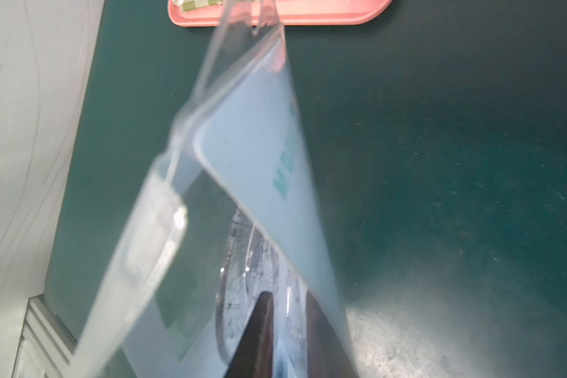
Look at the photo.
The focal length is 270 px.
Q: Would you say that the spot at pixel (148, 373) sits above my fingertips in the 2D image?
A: No.
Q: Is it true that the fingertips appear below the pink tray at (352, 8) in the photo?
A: Yes.
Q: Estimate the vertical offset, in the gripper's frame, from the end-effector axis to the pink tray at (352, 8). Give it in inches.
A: It's 3.5in up.
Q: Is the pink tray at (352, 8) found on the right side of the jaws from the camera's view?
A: Yes.
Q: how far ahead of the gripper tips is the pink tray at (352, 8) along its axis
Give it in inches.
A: Still 8.8in.
